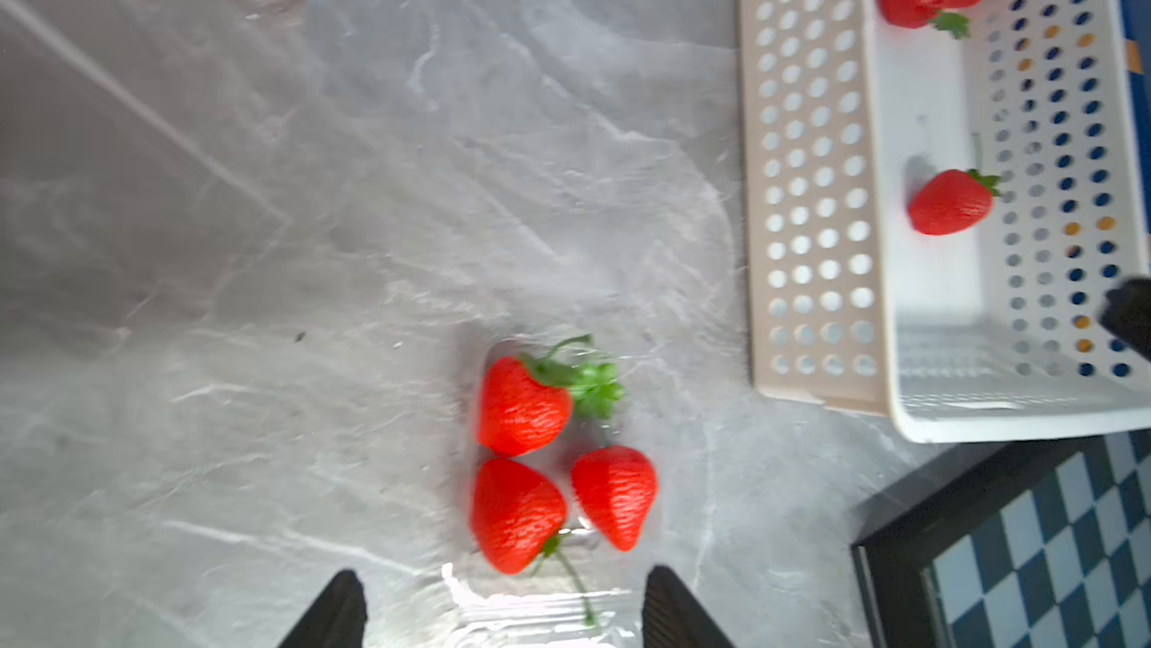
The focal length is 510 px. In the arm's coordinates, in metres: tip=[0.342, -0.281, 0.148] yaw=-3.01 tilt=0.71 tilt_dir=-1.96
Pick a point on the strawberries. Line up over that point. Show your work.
Strawberries: at (519, 404)
Going straight down, the gripper lands at: (388, 477)
Offset right in the image: about 0.046 m
Offset up in the image: about 0.028 m
Image right, in the arm's axes = (cos(yaw), sin(yaw)) = (cos(-3.01), sin(-3.01)) = (-0.991, -0.131)
Image up, in the arm's axes = (-sin(yaw), cos(yaw)) = (0.131, -0.991)
Move = offset right * image right + offset up * image up = 0.046 * (-0.991, -0.131) + 0.028 * (0.131, -0.991) = (-0.042, -0.034) m
Target = tip + move = (0.342, -0.281) + (-0.042, -0.034) = (0.300, -0.315) m
Length of the move = sqrt((-0.042)^2 + (-0.034)^2) = 0.054 m
Lined up before moving (within 0.02 m)? 0.054 >= 0.02, so no
